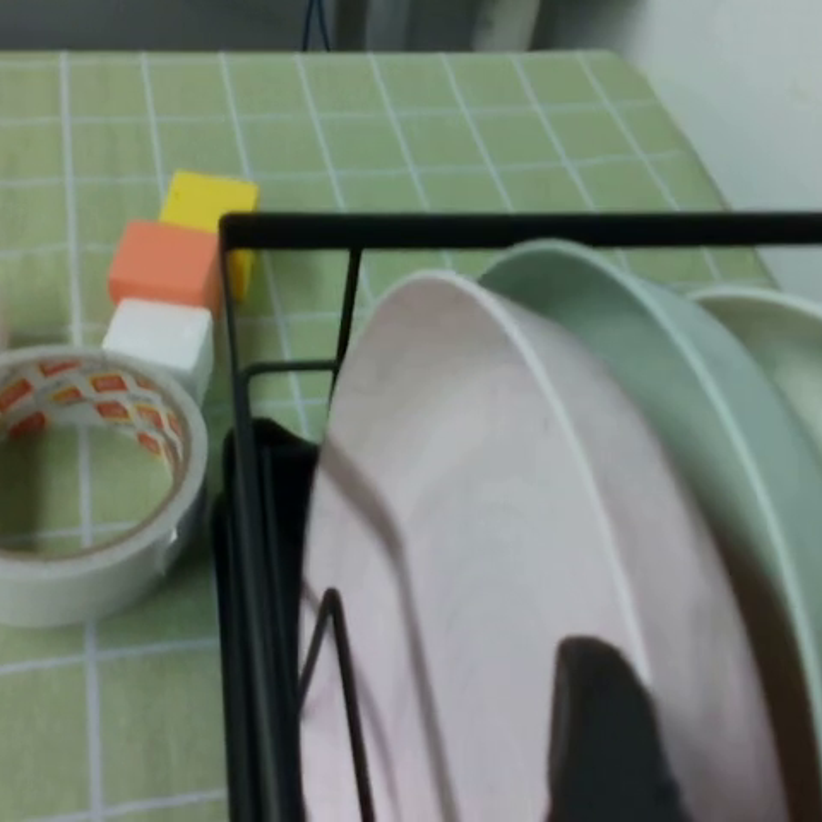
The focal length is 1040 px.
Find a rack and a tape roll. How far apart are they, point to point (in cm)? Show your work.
Rack: at (257, 526), depth ≈ 20.2 cm
Tape roll: at (33, 389), depth ≈ 34.9 cm
Offset across the image ≈ 9.7 cm
Depth offset = 34.9 - 20.2 = 14.7 cm
Straight-line distance = √(offset across the image² + depth offset²) = √(9.7² + 14.7²) = 17.6 cm
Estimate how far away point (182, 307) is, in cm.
37.9
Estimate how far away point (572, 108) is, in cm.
54.0
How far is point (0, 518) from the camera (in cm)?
34.4
